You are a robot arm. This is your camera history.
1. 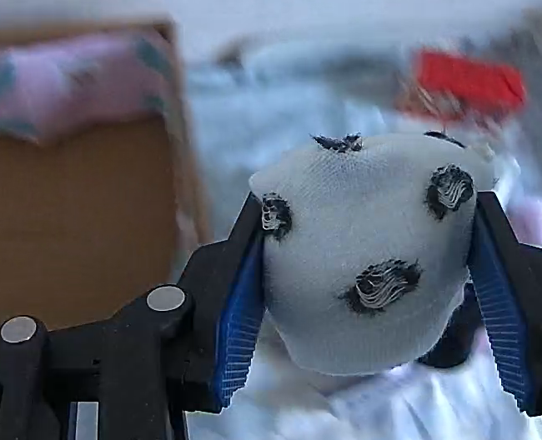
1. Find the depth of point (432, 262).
10.9 cm
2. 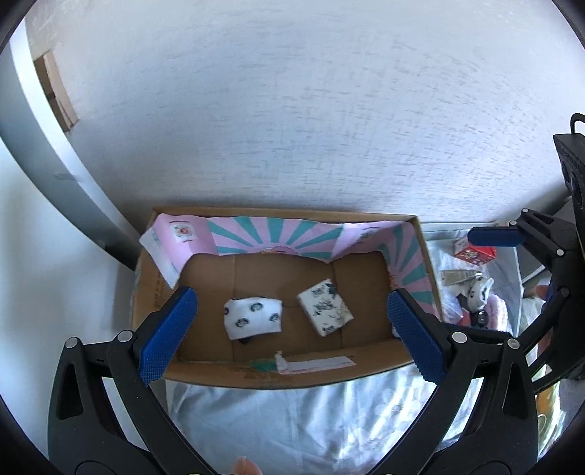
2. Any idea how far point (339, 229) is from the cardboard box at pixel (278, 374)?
17.3 cm
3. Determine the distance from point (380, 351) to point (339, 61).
30.5 cm
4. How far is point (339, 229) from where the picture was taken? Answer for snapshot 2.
26.1 cm
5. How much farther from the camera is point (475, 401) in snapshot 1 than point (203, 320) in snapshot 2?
5.7 cm
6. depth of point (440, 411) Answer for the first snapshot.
34.3 cm
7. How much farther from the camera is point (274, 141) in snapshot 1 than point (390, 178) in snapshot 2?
13.3 cm
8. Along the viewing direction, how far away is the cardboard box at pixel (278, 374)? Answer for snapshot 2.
19.0 cm
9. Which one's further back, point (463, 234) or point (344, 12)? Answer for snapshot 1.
point (344, 12)
